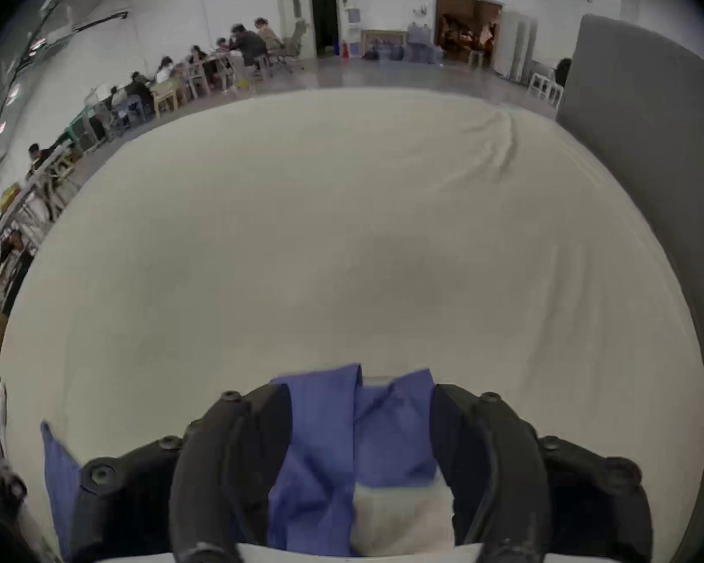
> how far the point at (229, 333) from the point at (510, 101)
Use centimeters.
417.8 cm.
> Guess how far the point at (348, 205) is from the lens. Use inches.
11.7 in.
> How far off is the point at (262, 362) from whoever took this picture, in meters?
0.195 m.
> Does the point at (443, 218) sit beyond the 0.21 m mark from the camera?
Yep.
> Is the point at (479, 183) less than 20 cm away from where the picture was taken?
Nope.
